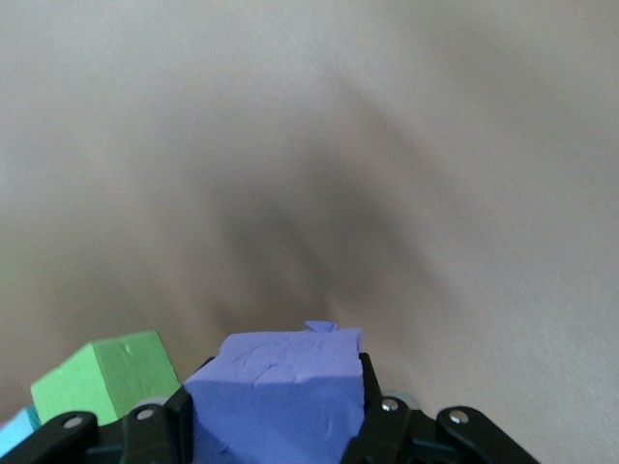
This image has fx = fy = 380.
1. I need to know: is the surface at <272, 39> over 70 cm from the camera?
nope
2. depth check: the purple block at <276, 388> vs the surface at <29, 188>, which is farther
The surface at <29, 188> is further.
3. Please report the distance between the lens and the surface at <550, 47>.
22.5 cm from the camera.
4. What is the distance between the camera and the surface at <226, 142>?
The depth is 29.6 cm.
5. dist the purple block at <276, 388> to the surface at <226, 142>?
I get 22.4 cm.
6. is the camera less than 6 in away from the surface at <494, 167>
nope
